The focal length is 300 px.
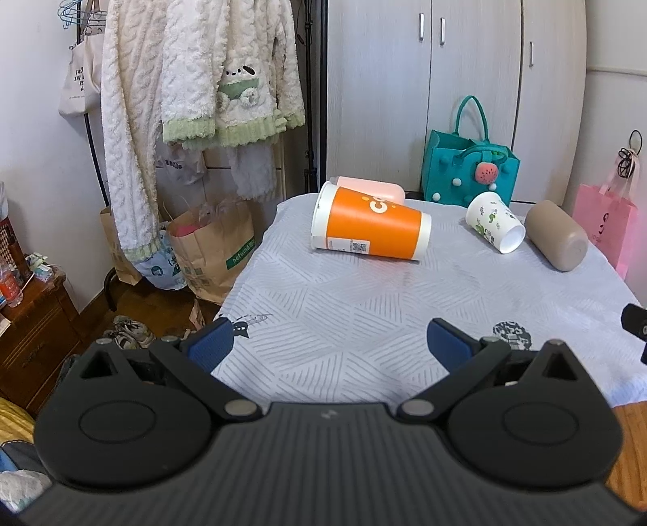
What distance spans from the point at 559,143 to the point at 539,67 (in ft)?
1.04

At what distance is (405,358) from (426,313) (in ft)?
0.21

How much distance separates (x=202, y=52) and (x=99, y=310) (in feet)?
4.05

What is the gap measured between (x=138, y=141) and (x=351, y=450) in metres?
0.89

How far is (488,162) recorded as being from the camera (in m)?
0.76

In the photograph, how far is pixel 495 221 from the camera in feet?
1.25

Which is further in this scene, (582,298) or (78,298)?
(78,298)

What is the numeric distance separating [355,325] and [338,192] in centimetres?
15.9

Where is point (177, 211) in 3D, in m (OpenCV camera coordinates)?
(-0.722, -0.190, 1.318)

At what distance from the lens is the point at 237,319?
276 millimetres

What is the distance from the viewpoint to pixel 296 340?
0.26 meters

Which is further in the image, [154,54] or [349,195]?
[154,54]

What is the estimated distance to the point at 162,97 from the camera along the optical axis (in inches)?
20.17

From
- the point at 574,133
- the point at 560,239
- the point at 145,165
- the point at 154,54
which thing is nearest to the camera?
the point at 560,239

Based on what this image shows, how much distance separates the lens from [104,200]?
1071mm

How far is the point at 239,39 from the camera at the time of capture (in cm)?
54.5

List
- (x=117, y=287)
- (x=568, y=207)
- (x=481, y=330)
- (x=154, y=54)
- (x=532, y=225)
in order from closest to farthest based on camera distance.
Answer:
(x=481, y=330) → (x=532, y=225) → (x=154, y=54) → (x=568, y=207) → (x=117, y=287)

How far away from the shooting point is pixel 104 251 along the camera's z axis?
111.8cm

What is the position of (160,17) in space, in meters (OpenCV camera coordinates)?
(-0.449, -0.627, 0.531)

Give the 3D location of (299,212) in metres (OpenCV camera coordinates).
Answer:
(-0.044, -0.060, 0.470)

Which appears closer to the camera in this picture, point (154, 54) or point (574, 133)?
point (154, 54)

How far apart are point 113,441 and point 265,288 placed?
0.28 m

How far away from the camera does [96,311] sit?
42.40 inches
